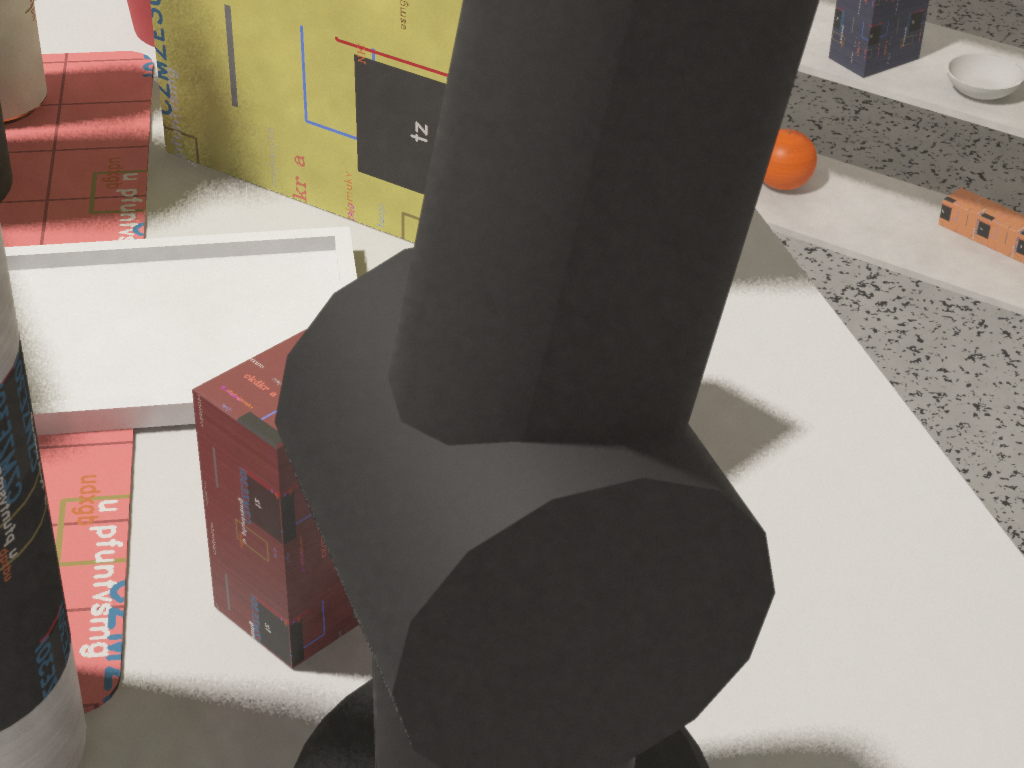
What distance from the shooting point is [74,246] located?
77.5 centimetres

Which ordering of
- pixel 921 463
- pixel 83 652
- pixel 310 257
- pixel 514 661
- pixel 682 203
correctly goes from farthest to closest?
pixel 310 257 > pixel 921 463 > pixel 83 652 > pixel 514 661 > pixel 682 203

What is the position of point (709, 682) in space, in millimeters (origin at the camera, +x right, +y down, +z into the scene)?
(47, 71, 441)

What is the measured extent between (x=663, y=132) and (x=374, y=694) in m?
0.20

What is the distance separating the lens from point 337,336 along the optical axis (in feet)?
1.48

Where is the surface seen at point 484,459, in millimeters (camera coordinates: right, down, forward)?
(-6, 16, 402)

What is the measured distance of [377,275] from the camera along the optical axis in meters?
0.46

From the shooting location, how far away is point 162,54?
0.83 m

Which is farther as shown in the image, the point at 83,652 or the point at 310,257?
the point at 310,257

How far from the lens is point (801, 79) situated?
2776 mm

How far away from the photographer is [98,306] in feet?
2.47

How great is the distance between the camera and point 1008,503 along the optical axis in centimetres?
201.0

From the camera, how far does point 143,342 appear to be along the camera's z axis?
73.4cm

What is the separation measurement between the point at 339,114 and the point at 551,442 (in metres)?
0.42

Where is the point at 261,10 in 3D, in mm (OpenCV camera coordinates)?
(-106, -157, 782)

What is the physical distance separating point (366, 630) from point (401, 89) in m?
0.39

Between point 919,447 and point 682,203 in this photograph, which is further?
point 919,447

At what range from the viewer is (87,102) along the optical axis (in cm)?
89.3

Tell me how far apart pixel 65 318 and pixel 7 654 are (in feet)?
0.85

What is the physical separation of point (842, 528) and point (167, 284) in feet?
0.97

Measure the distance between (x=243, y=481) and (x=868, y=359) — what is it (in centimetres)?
28.8

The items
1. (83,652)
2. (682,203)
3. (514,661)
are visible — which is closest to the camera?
(682,203)

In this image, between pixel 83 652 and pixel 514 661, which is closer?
pixel 514 661
